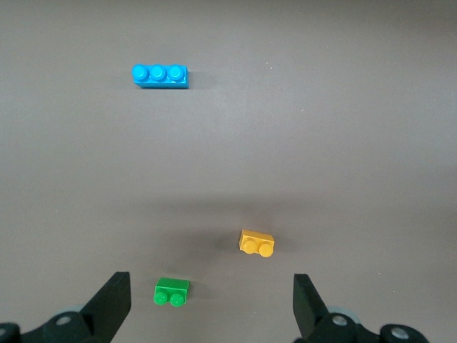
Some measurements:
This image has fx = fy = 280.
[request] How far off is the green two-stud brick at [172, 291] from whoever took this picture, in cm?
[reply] approx. 53.3 cm
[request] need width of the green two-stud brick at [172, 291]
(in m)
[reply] approx. 0.067 m
